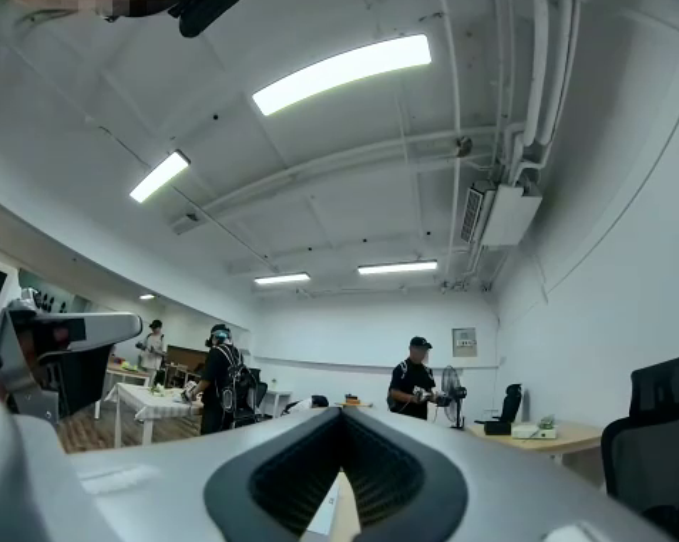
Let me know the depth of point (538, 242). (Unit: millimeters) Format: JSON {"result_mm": 2201}
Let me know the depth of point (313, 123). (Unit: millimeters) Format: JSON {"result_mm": 2190}
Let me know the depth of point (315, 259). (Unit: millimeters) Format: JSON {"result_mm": 4529}
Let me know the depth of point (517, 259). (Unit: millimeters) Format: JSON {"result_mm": 2842}
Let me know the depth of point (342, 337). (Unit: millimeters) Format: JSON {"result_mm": 4765}
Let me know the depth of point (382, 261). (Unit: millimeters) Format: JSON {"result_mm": 4306}
